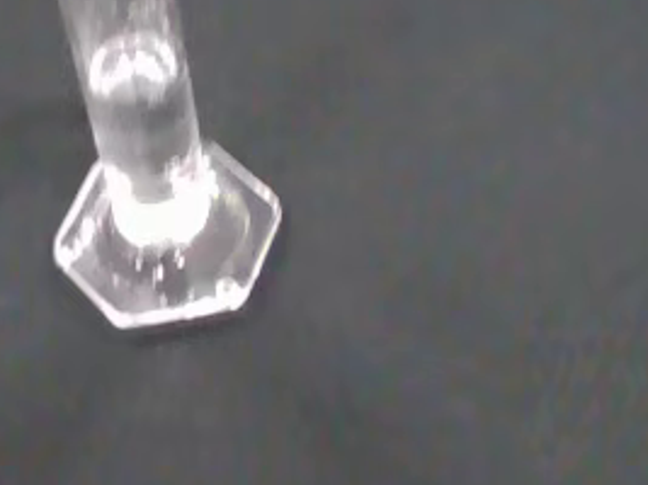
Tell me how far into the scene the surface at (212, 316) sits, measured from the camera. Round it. 39 cm
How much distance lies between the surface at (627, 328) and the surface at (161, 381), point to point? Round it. 12 cm
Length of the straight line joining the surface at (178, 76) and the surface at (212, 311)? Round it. 7 cm
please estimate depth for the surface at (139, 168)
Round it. 36 cm
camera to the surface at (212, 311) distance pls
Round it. 39 cm
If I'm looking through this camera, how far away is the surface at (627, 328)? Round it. 38 cm
